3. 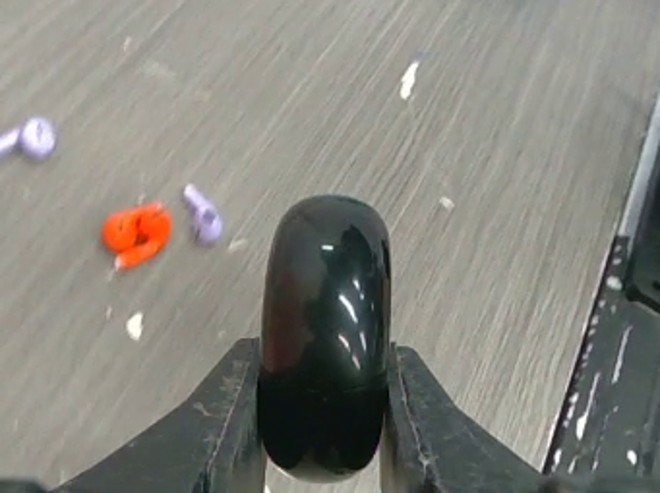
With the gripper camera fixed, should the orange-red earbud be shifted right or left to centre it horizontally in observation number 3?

right

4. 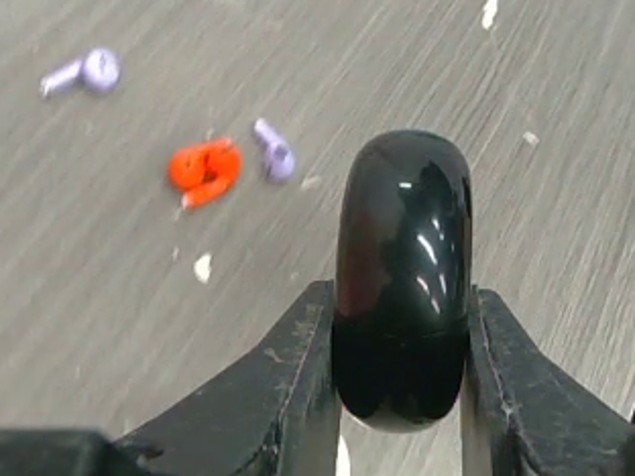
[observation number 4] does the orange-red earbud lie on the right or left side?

left

